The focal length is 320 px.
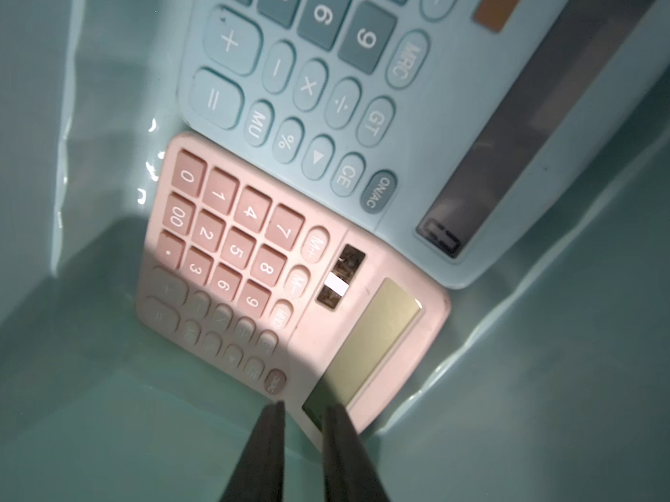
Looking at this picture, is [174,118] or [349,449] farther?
[174,118]

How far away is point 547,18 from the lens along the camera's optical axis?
0.330 ft

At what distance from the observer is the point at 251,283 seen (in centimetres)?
15.6

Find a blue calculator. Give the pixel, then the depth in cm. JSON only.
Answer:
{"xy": [333, 59], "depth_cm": 11.2}

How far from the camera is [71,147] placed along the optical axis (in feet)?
0.402

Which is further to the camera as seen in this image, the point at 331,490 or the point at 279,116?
the point at 279,116

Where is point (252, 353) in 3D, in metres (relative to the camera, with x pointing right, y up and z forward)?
(-0.048, -0.054, 0.178)

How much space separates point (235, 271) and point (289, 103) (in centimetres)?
7.9

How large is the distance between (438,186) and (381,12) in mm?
60

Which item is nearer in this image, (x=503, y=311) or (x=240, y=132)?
(x=240, y=132)

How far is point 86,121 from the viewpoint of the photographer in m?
0.121

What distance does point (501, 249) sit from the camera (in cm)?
12.8

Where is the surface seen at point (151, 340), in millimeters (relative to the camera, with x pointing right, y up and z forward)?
(-110, -50, 183)

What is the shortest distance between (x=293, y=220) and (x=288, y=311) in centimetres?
4.5

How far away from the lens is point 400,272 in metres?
0.138

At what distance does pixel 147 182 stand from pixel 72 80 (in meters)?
0.050

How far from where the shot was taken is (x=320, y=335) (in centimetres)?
16.1

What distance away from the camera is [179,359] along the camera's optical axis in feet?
0.608

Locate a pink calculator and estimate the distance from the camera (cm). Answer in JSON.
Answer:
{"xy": [260, 266], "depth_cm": 15.1}
